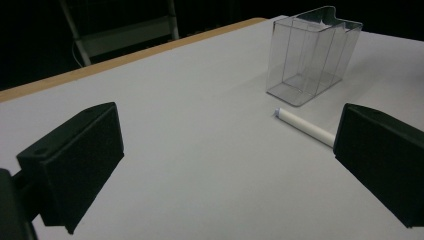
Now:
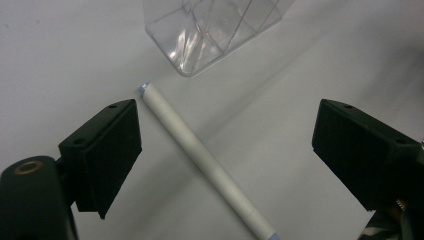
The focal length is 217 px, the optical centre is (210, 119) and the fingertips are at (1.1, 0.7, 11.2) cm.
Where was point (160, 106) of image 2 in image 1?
[291, 114]
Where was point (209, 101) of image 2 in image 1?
[317, 115]
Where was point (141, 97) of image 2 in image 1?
[276, 116]
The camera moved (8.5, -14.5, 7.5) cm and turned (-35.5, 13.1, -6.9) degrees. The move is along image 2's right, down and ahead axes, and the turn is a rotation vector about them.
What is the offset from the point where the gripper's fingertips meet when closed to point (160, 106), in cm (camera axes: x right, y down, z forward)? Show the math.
Same point in image 1: (291, 114)
Lens distortion: small
Without the rotation = (291, 114) rotated by (35.5, -13.1, 6.9) degrees = (257, -28)
Parallax in y = -28 - 106 = -134 px
Pixels from centre = -28 - 119 = -147 px
Depth = (focal length * move down - pixels from centre * move ahead) / parallax = (217 * (-14.5) - (-147) * 7.5) / (-134) = (-3146.5 - (-1102.5)) / (-134) = -2044 / (-134) = 15.3 cm
Right of the camera = (x - centre x) * depth / focal length = (160 - 210) * 15.3 / 217 = -3.5 cm
Down from the camera = (y - centre y) * depth / focal length = (106 - 119) * 15.3 / 217 = -0.9 cm
Offset = (right, down, depth) - fingertips = (-3.5, -0.9, 15.3) - (1.1, 0.7, 11.2) = (-4.6, -1.6, 4.1) cm
Between the fingers? no
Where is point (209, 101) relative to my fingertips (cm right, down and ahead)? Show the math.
Same point in image 1: (317, 115)
Lens distortion: small
Without the rotation = (317, 115) rotated by (35.5, -13.1, 6.9) degrees = (283, -21)
Parallax in y = -21 - 101 = -122 px
Pixels from centre = -21 - 119 = -140 px
Depth = (focal length * move down - pixels from centre * move ahead) / parallax = (217 * (-14.5) - (-140) * 7.5) / (-122) = (-3146.5 - (-1050)) / (-122) = -2096.5 / (-122) = 17.2 cm
Right of the camera = (x - centre x) * depth / focal length = (209 - 210) * 17.2 / 217 = -0.1 cm
Down from the camera = (y - centre y) * depth / focal length = (101 - 119) * 17.2 / 217 = -1.4 cm
Offset = (right, down, depth) - fingertips = (-0.1, -1.4, 17.2) - (1.1, 0.7, 11.2) = (-1.2, -2.1, 6.0) cm
Between the fingers? no
